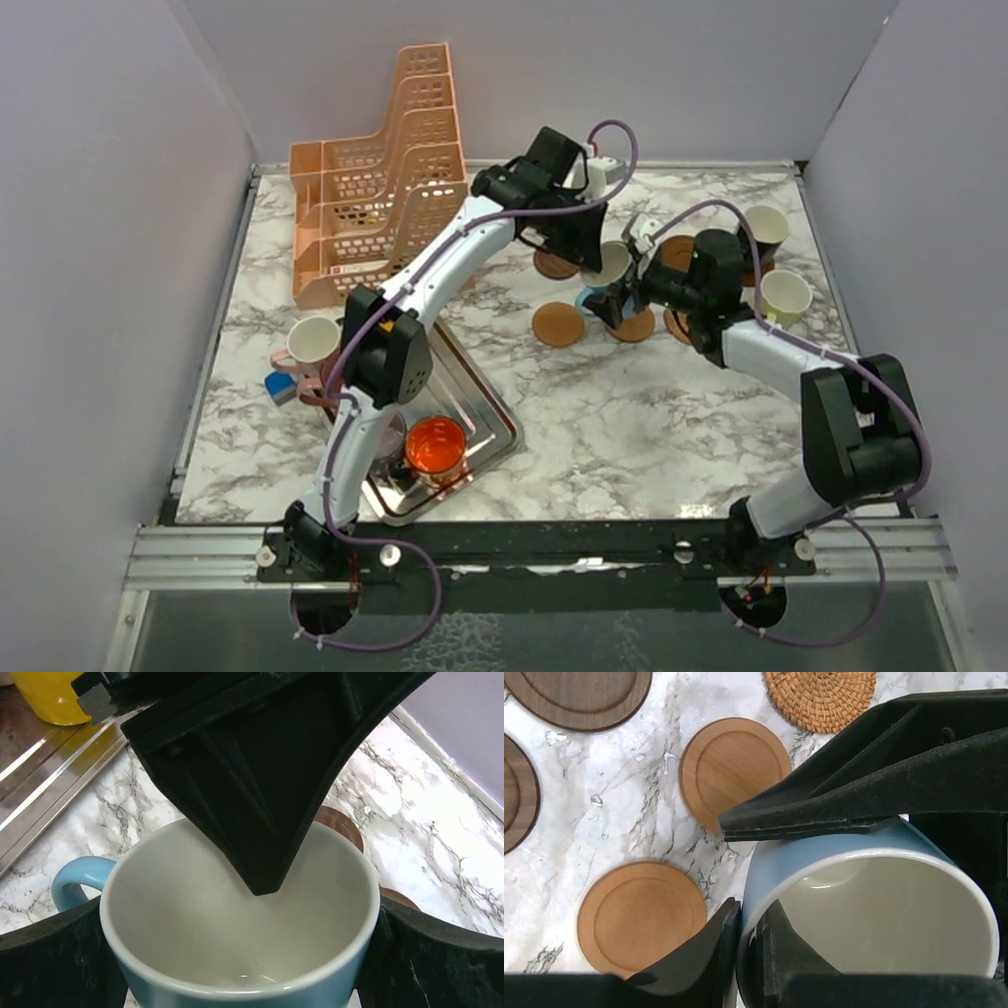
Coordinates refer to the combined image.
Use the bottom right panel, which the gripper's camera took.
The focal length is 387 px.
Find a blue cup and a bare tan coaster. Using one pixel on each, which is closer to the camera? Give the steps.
Blue cup: at (874, 912), depth ≈ 17.9 cm
Bare tan coaster: at (642, 917), depth ≈ 27.6 cm
Compare the depths: 17.9 < 27.6
Closer: blue cup
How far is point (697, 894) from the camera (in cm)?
29.1
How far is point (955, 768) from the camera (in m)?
0.090
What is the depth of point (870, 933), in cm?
17.6
